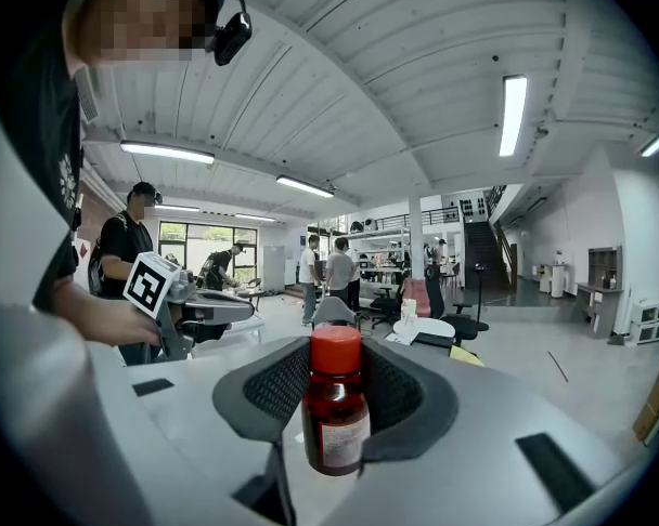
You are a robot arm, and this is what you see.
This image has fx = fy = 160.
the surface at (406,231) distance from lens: 3.44 m
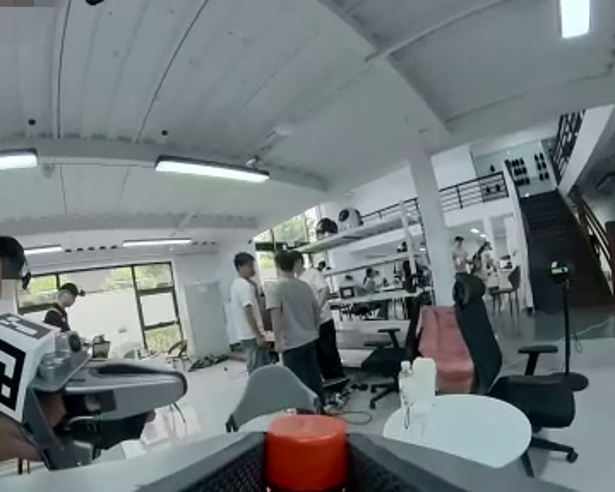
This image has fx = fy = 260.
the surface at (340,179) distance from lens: 4.15 m
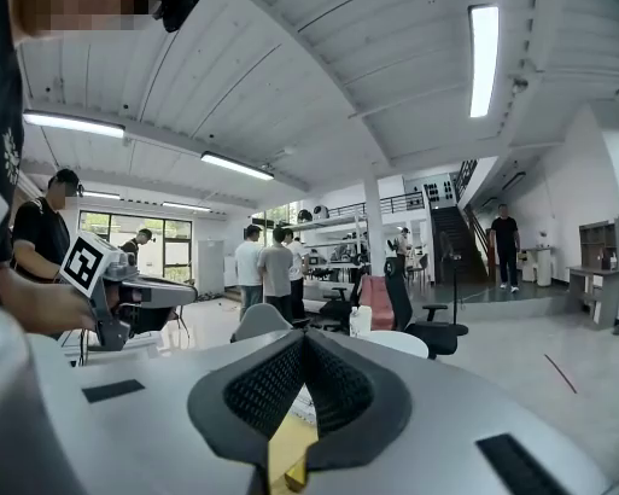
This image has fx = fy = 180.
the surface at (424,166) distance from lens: 2.80 m
